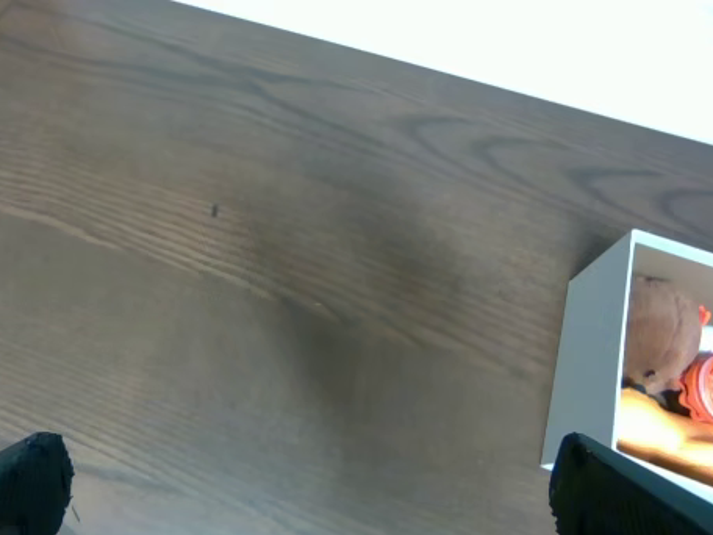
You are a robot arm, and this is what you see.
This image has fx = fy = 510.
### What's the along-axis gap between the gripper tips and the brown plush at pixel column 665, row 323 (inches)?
The brown plush at pixel column 665, row 323 is 10.5 inches ahead.

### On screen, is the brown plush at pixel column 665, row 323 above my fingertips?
Yes.

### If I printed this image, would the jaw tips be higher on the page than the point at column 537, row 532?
Yes.

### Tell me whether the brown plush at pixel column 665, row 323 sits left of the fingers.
No

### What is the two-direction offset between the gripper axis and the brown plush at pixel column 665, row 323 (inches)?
Go 11.0 inches right and 5.0 inches down.

